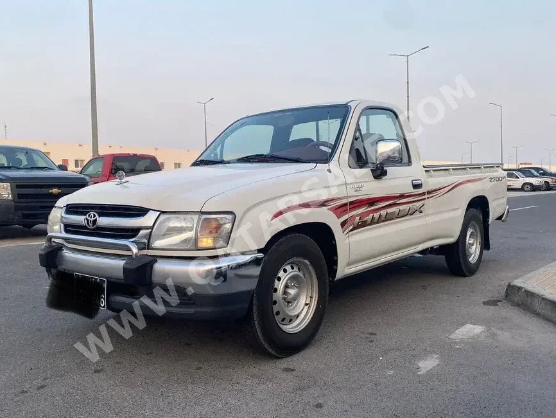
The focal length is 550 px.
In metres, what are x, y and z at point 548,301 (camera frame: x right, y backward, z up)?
(2.37, -4.75, -0.81)

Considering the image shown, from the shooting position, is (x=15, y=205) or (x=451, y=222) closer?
(x=451, y=222)

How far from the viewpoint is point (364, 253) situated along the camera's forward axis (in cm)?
448

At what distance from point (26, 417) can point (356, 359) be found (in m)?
2.08

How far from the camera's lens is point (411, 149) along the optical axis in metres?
5.42

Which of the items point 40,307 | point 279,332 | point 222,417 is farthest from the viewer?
point 40,307

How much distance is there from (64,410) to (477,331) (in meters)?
3.13

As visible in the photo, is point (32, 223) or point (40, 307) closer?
point (40, 307)

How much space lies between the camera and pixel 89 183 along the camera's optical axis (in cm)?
1115

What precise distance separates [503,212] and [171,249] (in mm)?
5466

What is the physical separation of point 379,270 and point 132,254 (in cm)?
424

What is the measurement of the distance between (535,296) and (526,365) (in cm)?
148

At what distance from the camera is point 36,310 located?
5086mm

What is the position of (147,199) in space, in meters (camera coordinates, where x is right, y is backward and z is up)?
(-0.83, -3.48, 0.06)

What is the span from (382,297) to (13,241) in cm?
717

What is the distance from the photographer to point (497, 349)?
398cm

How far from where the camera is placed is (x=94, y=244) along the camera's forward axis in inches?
143

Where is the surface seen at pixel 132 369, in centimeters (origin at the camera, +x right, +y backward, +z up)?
(-96, -362, -106)

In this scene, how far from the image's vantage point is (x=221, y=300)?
10.6ft

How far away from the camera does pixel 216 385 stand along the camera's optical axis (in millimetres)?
3348

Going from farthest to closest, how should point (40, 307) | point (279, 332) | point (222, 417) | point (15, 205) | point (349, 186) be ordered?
1. point (15, 205)
2. point (40, 307)
3. point (349, 186)
4. point (279, 332)
5. point (222, 417)

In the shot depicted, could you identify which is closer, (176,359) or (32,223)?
(176,359)

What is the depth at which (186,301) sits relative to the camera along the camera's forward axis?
10.7 feet
